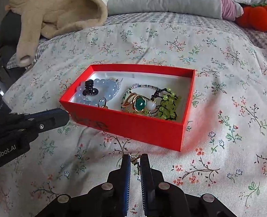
Operator: Looking at this photo, what's the depth of the spot at <34, 209> (cm)? Reply in plain English.
Robot: Its depth is about 13.1 centimeters.
Operator: If I'm looking through this camera, how far away is the spot at <99, 197> (cm)? Reply in plain English.
Robot: I'd say 6.4 centimeters.
Operator: I want to know how far the spot at <191, 182> is from the camera. In cm, please. Reply in plain English.
Robot: Somewhere near 13.7 centimeters.
Operator: depth of the small gold earring at <136, 163>
In cm, please. Reply in plain English.
Robot: Maybe 16.4 centimeters.
